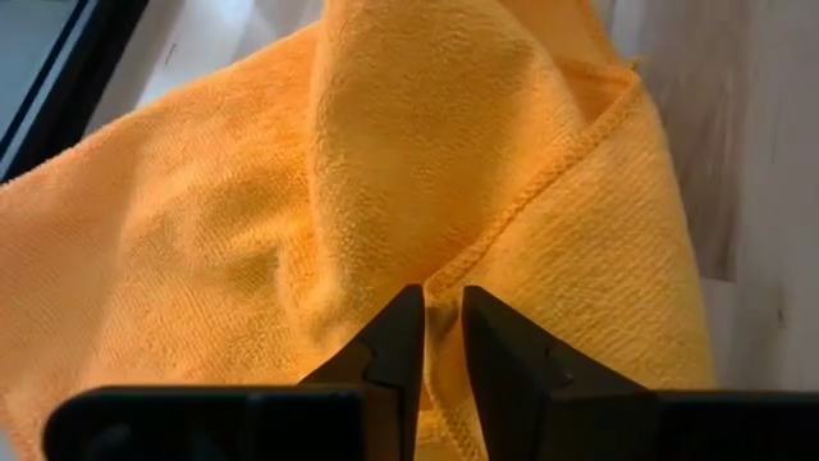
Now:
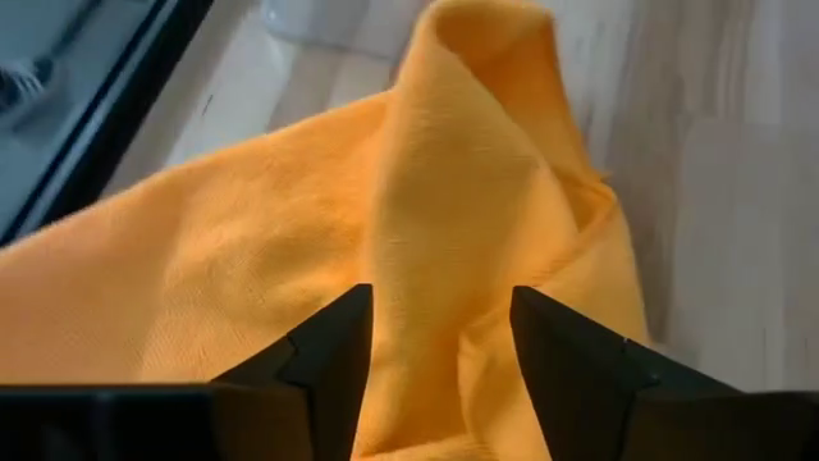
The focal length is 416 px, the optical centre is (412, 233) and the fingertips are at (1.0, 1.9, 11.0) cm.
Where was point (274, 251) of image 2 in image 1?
[228, 200]
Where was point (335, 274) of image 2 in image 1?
[293, 220]
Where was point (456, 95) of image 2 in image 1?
out of view
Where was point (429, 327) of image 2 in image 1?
[390, 272]
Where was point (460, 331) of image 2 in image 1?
[429, 275]
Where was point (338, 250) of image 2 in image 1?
[296, 192]
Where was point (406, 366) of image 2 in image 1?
[360, 322]
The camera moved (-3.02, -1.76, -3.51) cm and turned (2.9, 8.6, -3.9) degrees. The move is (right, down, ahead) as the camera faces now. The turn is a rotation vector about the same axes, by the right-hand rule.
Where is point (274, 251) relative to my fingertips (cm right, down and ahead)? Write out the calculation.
In image 1: (228, 200)
Lens distortion: small
Corrected for the turn = (228, 200) rotated by (-2.9, -8.6, 3.9) degrees = (151, 204)
Disparity in x = 151 - 274 = -123 px
Pixels from centre = 151 - 412 = -261 px
Depth = (focal length * move right - pixels from centre * move ahead) / disparity = (416 * (-3.02) - (-261) * (-3.51)) / (-123) = (-1256.32 - 916.11) / (-123) = -2172.43 / (-123) = 17.7 cm
Right of the camera = (x - centre x) * depth / focal length = (274 - 412) * 17.7 / 416 = -5.9 cm
Down from the camera = (y - centre y) * depth / focal length = (251 - 233) * 17.7 / 416 = 0.8 cm
From the fingertips = (right, down, depth) - fingertips = (-5.9, 0.8, 17.7) - (1.0, 1.9, 11.0) = (-6.9, -1.1, 6.7) cm
Would closing now pinch that exact spot? no
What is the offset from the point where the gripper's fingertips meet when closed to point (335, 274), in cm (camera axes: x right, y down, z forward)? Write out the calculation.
In image 1: (293, 220)
Lens distortion: small
Corrected for the turn = (293, 220) rotated by (-2.9, -8.6, 3.9) degrees = (223, 230)
Disparity in x = 223 - 335 = -112 px
Pixels from centre = 223 - 412 = -189 px
Depth = (focal length * move right - pixels from centre * move ahead) / disparity = (416 * (-3.02) - (-189) * (-3.51)) / (-112) = (-1256.32 - 663.39) / (-112) = -1919.71 / (-112) = 17.1 cm
Right of the camera = (x - centre x) * depth / focal length = (335 - 412) * 17.1 / 416 = -3.2 cm
Down from the camera = (y - centre y) * depth / focal length = (274 - 233) * 17.1 / 416 = 1.7 cm
From the fingertips = (right, down, depth) - fingertips = (-3.2, 1.7, 17.1) - (1.0, 1.9, 11.0) = (-4.2, -0.2, 6.1) cm
Would closing now pinch that exact spot? no
